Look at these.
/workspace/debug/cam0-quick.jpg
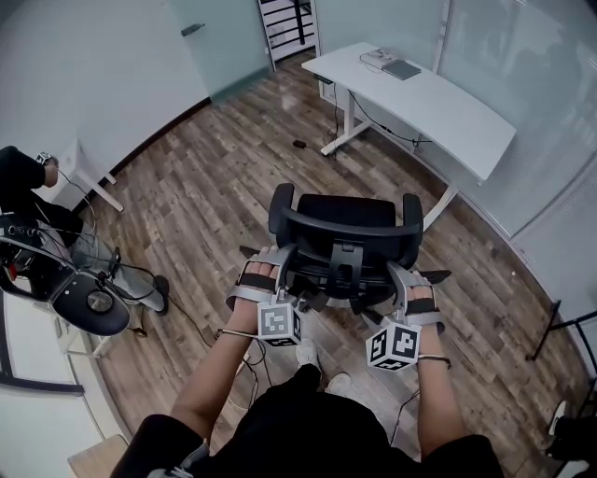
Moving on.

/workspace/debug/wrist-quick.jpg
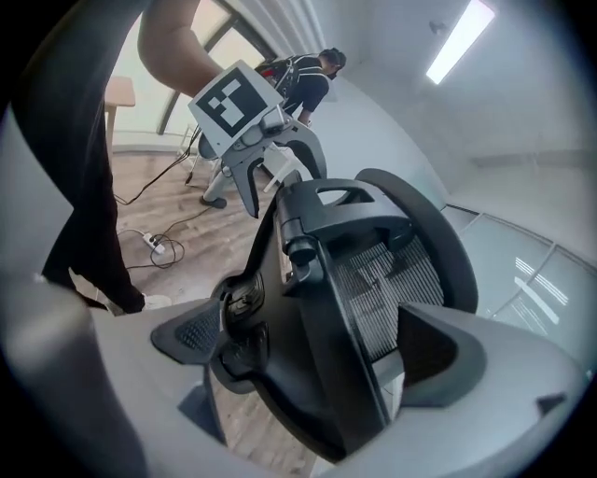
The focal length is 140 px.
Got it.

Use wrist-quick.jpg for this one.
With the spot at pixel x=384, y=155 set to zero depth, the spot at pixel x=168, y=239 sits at -3.5ft.
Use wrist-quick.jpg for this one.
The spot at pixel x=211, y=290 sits 2.8ft from the camera.
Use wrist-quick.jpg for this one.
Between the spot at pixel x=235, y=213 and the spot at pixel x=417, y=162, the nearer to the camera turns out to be the spot at pixel x=235, y=213.
